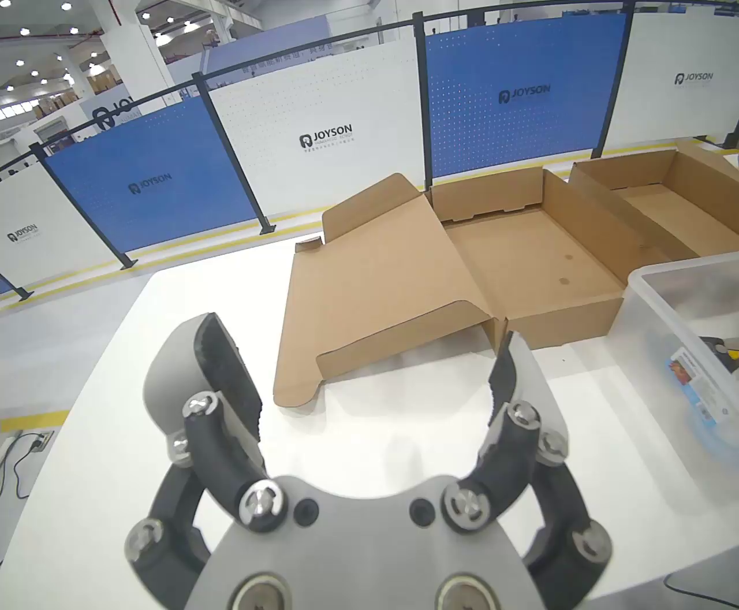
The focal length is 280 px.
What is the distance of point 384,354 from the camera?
298mm

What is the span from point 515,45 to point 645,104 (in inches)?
48.73

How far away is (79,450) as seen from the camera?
337 mm

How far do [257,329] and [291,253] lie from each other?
198mm

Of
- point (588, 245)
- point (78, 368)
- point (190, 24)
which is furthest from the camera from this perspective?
point (190, 24)

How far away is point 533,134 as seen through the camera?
2.123m

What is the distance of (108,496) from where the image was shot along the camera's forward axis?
0.951 ft

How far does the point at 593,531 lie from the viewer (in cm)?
6.2

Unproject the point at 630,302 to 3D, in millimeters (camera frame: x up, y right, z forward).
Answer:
(14, 256, 251)

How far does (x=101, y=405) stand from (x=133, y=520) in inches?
7.88

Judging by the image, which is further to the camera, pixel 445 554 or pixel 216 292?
pixel 216 292

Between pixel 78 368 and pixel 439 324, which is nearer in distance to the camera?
pixel 439 324

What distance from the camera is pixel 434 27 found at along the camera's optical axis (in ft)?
5.556

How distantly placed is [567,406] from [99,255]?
3.986 m

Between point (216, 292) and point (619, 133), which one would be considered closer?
point (216, 292)

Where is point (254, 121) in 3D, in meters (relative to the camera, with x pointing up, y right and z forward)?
(1.444, -0.807, 1.962)

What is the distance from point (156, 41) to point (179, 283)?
2.758 metres

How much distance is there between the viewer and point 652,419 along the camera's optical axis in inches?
9.58

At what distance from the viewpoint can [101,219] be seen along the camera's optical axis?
239.2cm

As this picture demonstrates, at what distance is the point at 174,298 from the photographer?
531 millimetres

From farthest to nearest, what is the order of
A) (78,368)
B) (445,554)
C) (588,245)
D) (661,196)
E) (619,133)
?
1. (619,133)
2. (78,368)
3. (661,196)
4. (588,245)
5. (445,554)

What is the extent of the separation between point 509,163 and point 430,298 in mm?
2615

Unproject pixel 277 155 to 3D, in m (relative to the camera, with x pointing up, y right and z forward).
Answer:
(1.281, -0.681, 2.142)
